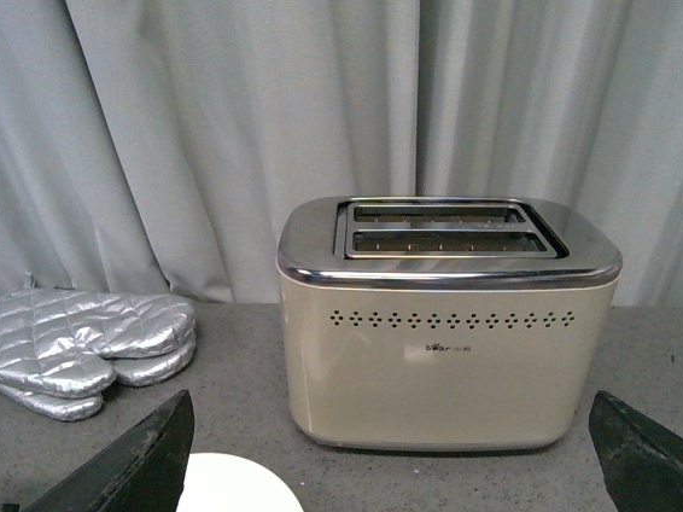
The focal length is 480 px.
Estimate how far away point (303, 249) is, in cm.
34.9
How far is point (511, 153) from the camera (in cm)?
56.6
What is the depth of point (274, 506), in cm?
35.2
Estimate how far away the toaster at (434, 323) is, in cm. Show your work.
Real size ~ 23.0 cm
Edges: (282, 323), (602, 323)
Apparent size = 602 - 282 = 320 px
Distance = focal length * real size / apparent size = 480 * 23.0 / 320 = 34.5 cm
